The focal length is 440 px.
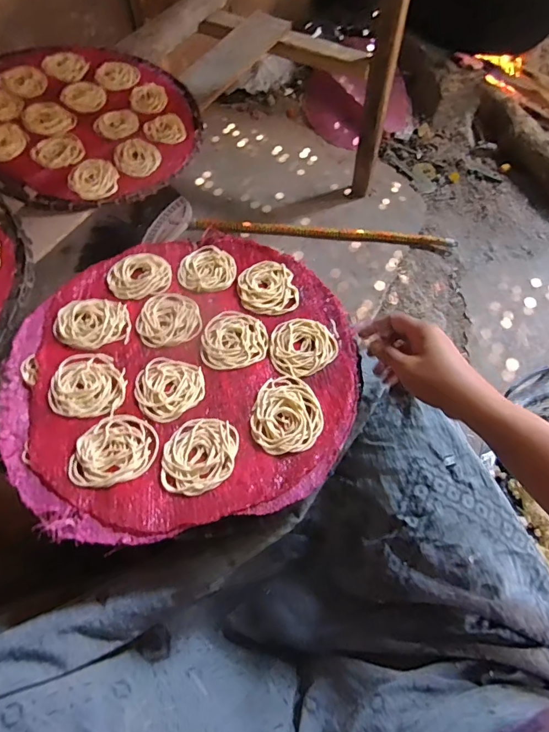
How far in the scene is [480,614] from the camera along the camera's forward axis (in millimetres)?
418

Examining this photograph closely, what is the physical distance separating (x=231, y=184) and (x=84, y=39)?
45.6 cm

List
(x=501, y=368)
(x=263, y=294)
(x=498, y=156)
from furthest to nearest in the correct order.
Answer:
(x=498, y=156)
(x=501, y=368)
(x=263, y=294)

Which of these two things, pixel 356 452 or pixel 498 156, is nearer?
pixel 356 452

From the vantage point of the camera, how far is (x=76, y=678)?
1.245ft

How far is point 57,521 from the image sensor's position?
0.376 meters

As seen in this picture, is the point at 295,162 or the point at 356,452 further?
the point at 295,162

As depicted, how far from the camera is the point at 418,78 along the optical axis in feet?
4.108

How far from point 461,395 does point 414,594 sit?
0.204m

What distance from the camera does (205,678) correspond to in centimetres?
44.1

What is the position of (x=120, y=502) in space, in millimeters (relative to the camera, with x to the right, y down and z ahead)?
(-127, 112, 385)

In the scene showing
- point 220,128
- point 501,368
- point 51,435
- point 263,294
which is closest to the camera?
point 51,435

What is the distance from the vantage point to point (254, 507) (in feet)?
1.232

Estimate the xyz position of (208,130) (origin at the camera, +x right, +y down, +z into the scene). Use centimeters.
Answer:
(-20.2, -73.1, 132.2)

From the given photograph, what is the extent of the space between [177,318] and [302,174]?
892 mm

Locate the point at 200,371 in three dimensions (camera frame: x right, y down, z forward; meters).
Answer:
(-0.075, 0.004, 0.457)

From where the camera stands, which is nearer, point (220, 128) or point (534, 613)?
point (534, 613)

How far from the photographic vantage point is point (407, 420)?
0.489m

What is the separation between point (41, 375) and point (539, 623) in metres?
0.535

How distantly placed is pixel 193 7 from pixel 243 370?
93.7 cm

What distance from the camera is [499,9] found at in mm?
1265

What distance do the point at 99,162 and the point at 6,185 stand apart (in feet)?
0.439

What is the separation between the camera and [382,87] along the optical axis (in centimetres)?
88.1
